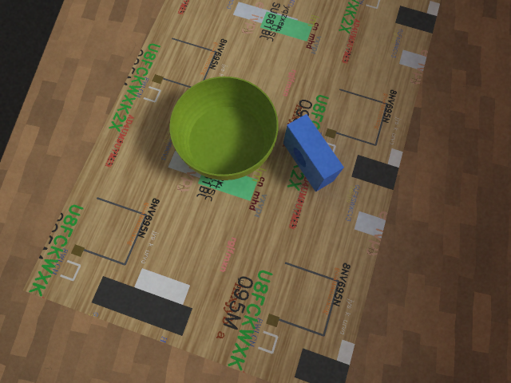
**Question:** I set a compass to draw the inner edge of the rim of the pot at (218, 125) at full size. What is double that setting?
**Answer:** 9.9 centimeters

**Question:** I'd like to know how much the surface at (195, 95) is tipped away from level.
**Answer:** 82°

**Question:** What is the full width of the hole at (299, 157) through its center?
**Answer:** 2.2 centimeters

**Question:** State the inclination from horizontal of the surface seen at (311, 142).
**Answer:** 0°

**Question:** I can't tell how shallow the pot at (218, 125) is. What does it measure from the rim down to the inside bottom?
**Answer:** 3.9 centimeters

